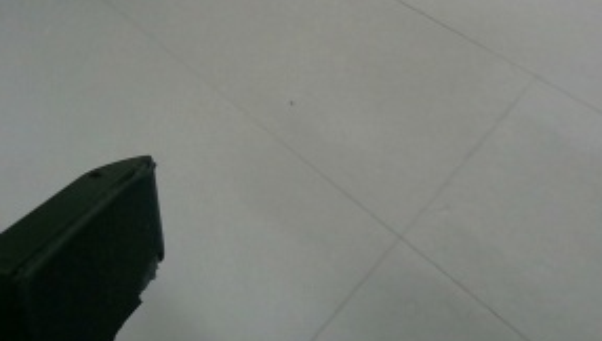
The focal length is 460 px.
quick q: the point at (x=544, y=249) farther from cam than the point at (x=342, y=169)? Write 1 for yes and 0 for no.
0
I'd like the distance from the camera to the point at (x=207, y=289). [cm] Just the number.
18.1
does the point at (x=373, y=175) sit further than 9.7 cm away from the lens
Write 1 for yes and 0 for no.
1
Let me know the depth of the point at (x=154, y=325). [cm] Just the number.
18.0
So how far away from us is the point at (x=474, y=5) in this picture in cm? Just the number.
20.9
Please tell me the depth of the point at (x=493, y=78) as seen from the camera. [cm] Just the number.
19.2
